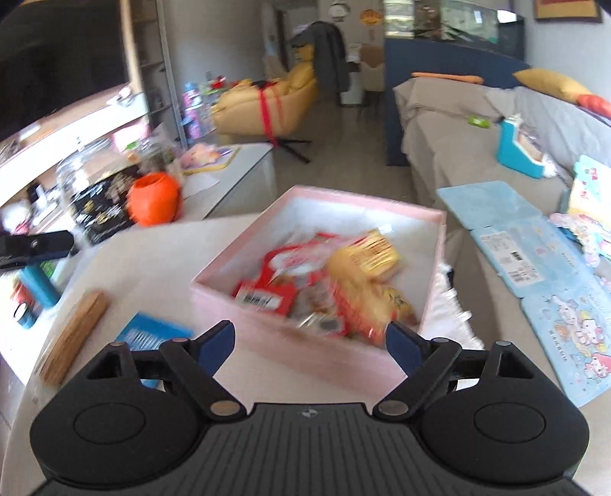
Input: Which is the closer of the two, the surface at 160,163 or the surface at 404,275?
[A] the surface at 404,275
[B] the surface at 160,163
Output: [A]
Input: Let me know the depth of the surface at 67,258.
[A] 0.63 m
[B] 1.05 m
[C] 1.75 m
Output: [A]
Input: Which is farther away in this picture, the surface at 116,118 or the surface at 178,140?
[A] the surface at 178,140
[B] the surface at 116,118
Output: [A]
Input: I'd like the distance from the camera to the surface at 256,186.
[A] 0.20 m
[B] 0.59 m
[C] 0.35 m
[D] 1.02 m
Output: [D]
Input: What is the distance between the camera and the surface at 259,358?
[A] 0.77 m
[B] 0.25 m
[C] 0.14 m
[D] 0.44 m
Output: [B]
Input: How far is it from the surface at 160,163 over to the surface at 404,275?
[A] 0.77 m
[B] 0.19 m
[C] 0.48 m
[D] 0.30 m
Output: [A]
